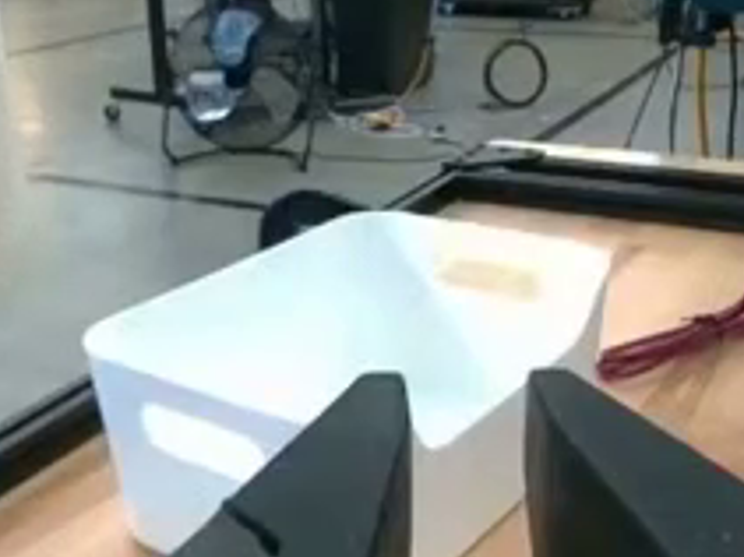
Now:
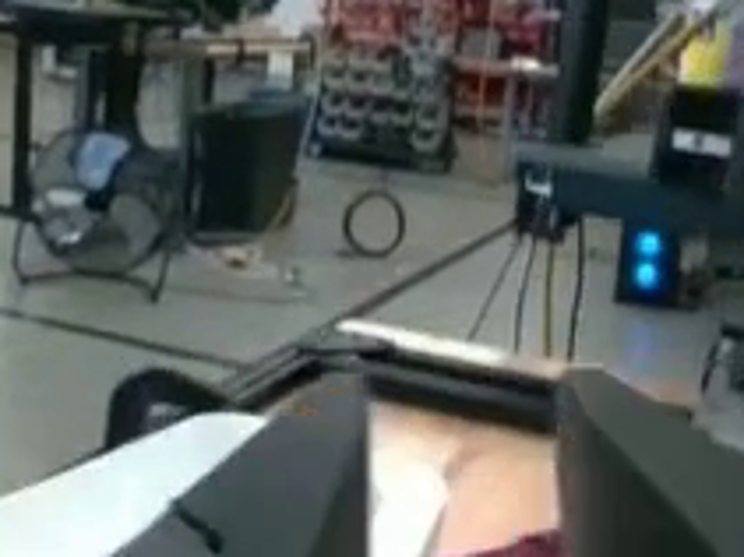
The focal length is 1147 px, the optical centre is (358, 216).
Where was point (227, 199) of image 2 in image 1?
[364, 65]
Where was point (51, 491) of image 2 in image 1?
[207, 295]
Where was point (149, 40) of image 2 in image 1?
out of view
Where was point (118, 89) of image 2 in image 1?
out of view
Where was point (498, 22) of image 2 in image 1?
out of view
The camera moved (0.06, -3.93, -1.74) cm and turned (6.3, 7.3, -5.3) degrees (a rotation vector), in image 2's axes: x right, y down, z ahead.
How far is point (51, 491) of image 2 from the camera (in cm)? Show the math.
Same point in image 1: (207, 295)
Lens distortion: small
Corrected for the turn = (207, 295) rotated by (-6.3, -7.3, 5.3) degrees = (39, 405)
Disparity in y = 405 - 491 = -86 px
Pixels from centre = 405 - 216 = 189 px
Depth = (focal length * move down - pixels from centre * move ahead) / disparity = (1147 * (-3.93) - 189 * (-1.74)) / (-86) = (-4507.71 - (-328.86)) / (-86) = -4178.85 / (-86) = 48.6 cm
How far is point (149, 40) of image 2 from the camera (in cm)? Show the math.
Same point in image 1: out of view, so can't triangulate
Estimated depth ≈ 356.9 cm
